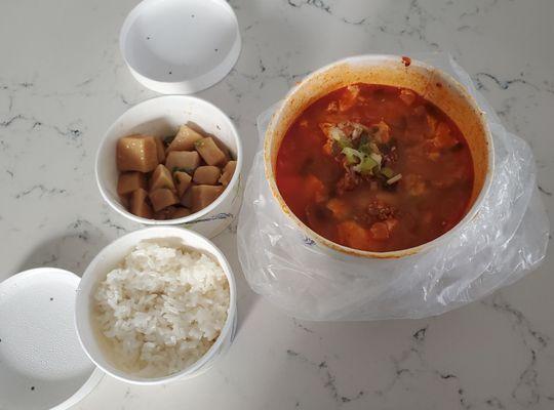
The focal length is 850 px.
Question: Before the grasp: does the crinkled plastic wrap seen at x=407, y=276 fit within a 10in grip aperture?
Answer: Yes.

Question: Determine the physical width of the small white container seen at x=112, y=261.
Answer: ~4.5in.

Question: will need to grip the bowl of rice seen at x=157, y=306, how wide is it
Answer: ~4.3in.

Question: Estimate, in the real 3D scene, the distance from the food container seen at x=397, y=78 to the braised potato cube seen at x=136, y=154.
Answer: ~8.0in.

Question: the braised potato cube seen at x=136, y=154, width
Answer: ~1.2in.

